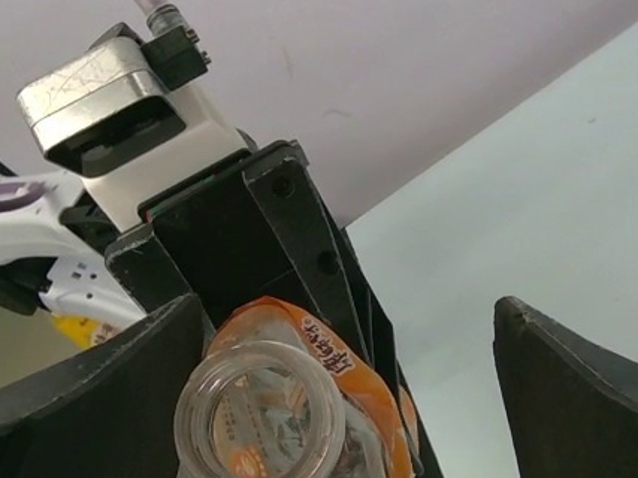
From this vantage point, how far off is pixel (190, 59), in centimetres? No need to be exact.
About 20 cm from the camera.
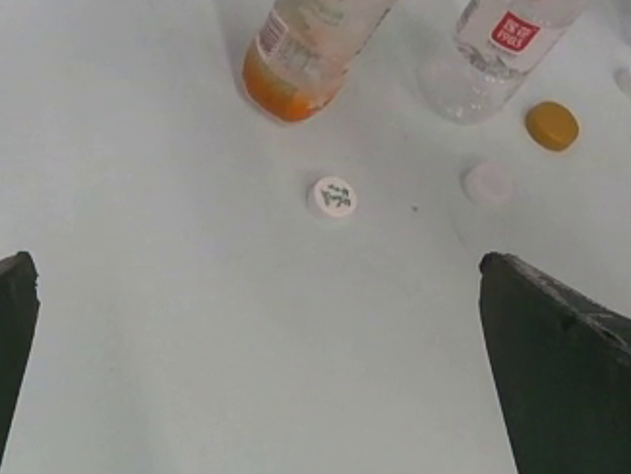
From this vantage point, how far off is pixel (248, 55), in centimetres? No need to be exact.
About 48 cm from the camera.
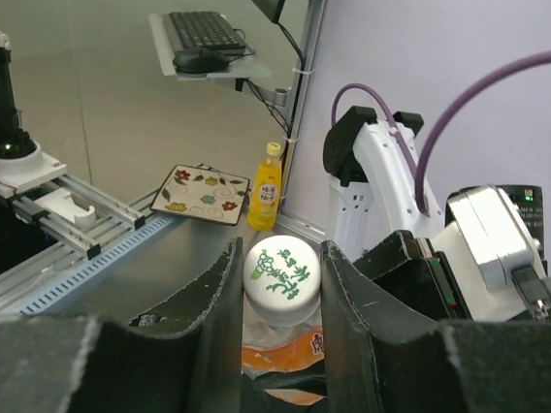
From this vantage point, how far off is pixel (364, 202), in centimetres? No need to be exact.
About 55 cm from the camera.
